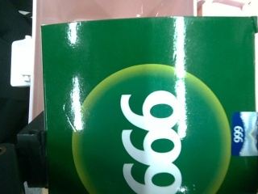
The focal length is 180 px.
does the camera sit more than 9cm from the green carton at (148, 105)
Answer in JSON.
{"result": false}

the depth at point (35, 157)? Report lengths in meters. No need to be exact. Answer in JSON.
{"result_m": 0.07}

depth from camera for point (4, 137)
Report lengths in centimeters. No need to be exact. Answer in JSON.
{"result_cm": 27}

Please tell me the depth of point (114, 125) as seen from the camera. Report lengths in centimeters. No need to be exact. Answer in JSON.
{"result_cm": 6}

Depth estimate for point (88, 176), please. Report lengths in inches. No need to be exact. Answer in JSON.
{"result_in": 3}

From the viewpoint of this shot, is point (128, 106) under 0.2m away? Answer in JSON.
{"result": true}

